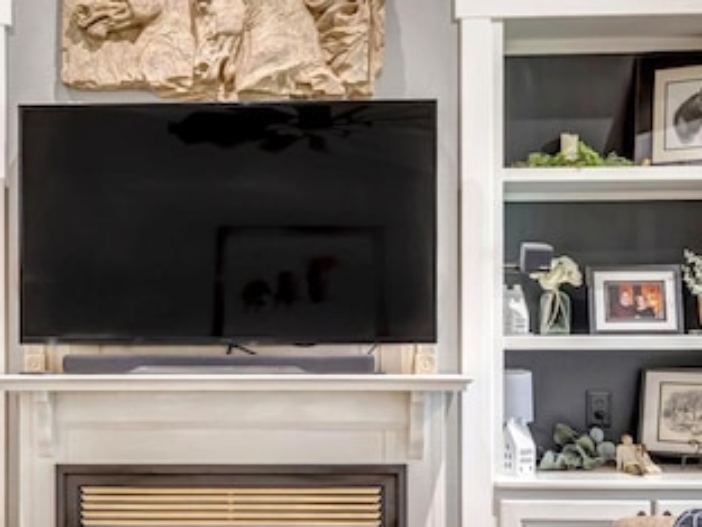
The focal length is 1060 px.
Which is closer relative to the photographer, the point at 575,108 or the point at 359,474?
the point at 359,474

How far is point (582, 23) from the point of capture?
3.27 metres

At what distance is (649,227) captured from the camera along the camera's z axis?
11.5 ft

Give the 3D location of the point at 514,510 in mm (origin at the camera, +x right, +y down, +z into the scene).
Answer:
(468, 709, 3068)

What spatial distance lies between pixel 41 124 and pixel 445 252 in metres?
1.21

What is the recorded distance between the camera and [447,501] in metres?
3.08

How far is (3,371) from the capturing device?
9.89ft

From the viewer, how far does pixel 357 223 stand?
3.02 m

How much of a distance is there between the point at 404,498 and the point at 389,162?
3.10 ft

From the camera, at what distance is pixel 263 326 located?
9.76 ft

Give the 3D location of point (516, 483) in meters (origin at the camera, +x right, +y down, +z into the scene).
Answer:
(0.47, 0.63, 3.07)

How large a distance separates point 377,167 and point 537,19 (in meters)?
0.65

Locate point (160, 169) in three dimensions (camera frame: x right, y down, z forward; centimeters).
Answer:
(-54, -27, 300)

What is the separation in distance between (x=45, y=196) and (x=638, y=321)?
1.80 metres

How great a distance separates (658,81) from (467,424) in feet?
4.04

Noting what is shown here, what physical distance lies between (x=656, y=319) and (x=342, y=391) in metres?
1.04

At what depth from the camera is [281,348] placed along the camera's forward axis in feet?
10.2

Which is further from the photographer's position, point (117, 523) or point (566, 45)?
point (566, 45)

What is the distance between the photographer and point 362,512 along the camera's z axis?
116 inches

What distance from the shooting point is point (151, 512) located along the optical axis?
2.90 metres
